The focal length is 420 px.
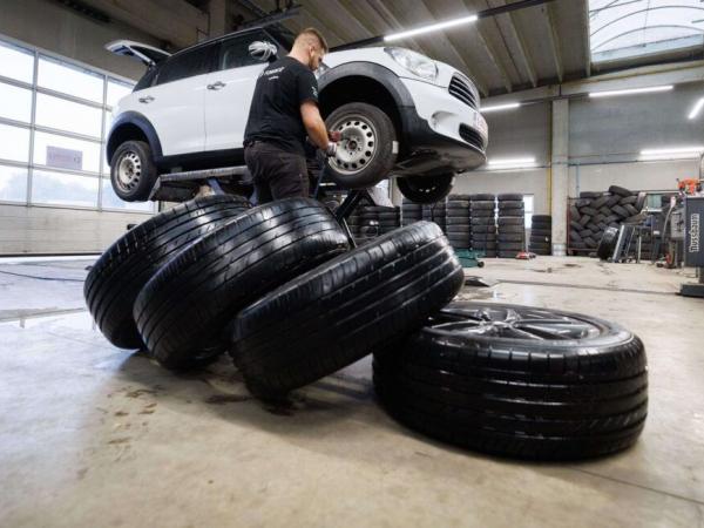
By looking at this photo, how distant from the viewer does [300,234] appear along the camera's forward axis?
1402mm

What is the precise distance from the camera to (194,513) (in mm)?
784

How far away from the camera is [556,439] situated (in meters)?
0.99

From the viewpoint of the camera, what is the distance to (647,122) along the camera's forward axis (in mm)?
13591

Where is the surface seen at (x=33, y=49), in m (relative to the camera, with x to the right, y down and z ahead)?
(-6.02, -4.04, 7.90)

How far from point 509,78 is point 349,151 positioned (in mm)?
13608

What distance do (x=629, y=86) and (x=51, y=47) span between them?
625 inches

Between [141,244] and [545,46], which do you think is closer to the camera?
[141,244]

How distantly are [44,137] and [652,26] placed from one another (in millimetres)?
15601

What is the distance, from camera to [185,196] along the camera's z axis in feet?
17.3

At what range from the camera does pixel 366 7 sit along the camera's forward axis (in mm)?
9483

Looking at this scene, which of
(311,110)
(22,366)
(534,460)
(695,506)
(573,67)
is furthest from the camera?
(573,67)

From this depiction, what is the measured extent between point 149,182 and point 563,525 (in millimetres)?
4620

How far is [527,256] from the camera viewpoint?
31.8ft

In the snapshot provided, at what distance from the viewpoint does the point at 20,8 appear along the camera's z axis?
299 inches

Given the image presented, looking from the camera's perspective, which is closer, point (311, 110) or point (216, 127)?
point (311, 110)

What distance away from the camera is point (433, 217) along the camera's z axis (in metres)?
10.5

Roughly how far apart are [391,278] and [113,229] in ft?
32.0

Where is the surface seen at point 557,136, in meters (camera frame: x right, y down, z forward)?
(7.18, -4.44, 14.53)

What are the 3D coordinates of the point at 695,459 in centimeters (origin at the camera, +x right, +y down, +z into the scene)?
(84, 48, 102)

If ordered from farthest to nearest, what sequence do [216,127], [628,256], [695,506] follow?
1. [628,256]
2. [216,127]
3. [695,506]

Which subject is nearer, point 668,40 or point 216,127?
point 216,127

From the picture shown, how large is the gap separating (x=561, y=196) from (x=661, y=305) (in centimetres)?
1227
